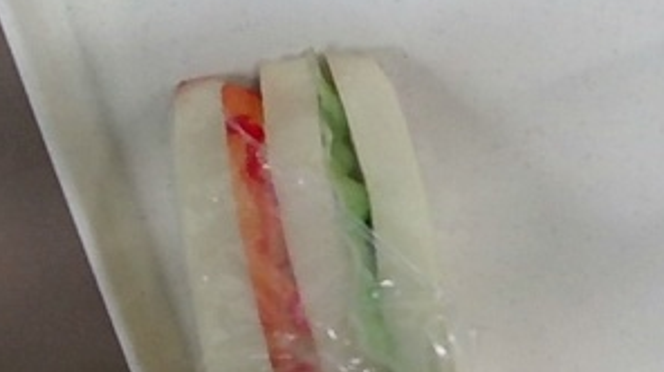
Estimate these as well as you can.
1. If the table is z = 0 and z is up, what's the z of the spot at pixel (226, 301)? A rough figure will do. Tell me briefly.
It's 55 mm up.
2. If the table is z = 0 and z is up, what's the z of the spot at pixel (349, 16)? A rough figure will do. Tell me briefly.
Its height is 0 mm.
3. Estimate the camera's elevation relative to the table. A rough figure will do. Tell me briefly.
It's 204 mm up.
